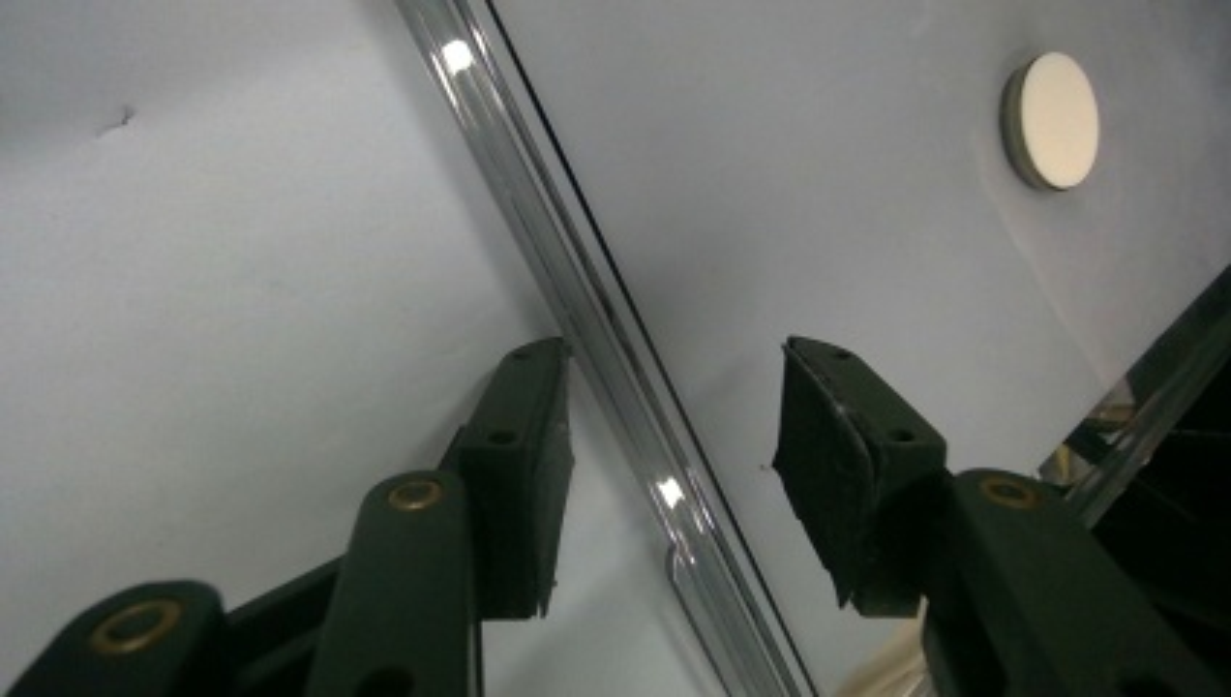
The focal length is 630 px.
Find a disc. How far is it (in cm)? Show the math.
Location: (1055, 120)
Edge pixels: (1049, 53), (1049, 190)
Span in pixels = 190 - 53 = 137 px
Real span: about 3.6 cm
Distance = focal length * real span / span in pixels = 630 * 3.6 / 137 = 16.6 cm
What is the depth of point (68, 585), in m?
0.077
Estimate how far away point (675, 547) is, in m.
0.116
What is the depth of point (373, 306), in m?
0.093
